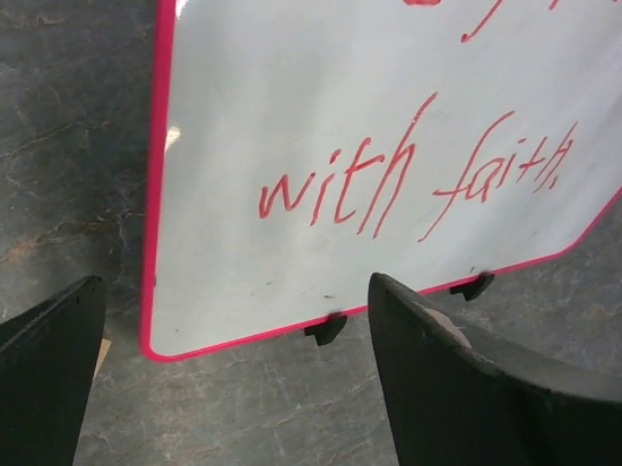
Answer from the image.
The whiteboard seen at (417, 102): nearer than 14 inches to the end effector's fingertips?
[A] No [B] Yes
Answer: [B] Yes
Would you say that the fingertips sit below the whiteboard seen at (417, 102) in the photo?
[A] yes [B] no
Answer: [A] yes
